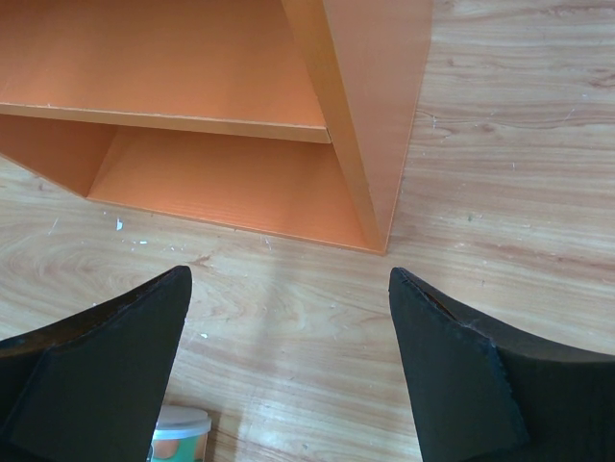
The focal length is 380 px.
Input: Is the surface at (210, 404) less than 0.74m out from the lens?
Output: yes
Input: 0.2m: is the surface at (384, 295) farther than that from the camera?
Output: yes
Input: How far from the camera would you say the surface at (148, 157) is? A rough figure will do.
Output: 0.42m
